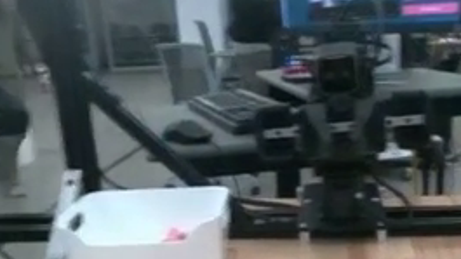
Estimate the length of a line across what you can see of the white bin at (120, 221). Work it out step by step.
Real size ~ 18.3 cm
Opposite edges: (64, 240), (225, 234)
Size in the image = sqrt((225 - 64)**2 + (240 - 234)**2) = 161 px
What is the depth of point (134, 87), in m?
4.257
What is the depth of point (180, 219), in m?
0.759
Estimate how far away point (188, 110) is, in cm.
145.3
